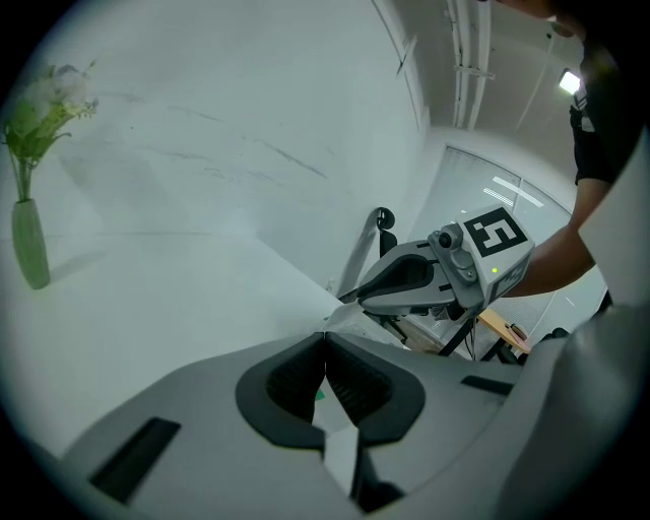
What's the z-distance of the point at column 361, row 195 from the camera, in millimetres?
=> 1049 mm
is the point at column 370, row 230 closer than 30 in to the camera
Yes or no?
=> No
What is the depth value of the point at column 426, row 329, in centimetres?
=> 202.2 cm
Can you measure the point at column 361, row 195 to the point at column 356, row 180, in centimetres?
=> 15.1 cm
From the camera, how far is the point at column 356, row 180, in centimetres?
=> 91.6 cm
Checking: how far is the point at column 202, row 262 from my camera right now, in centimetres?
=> 29.5 cm
